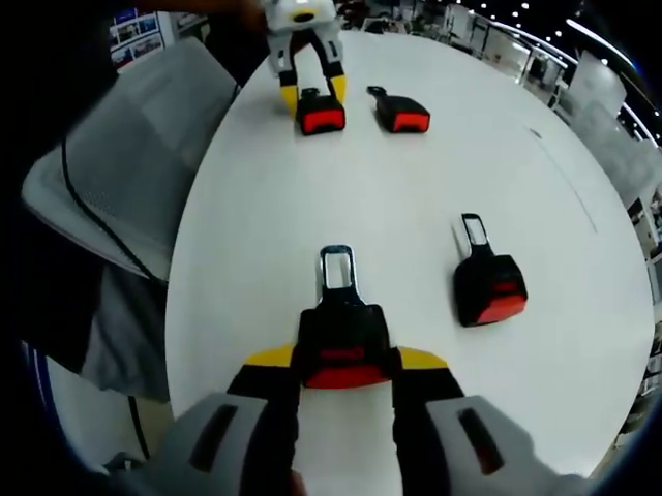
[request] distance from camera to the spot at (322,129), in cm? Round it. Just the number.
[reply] 21
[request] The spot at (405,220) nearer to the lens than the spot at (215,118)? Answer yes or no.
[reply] yes
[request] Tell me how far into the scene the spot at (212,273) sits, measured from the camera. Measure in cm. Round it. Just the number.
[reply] 15
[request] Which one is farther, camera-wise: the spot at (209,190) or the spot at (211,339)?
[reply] spot at (209,190)
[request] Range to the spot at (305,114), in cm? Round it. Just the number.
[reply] 19
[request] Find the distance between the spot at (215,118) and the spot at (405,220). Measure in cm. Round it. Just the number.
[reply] 35
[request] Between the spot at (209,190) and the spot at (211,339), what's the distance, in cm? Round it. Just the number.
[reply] 15
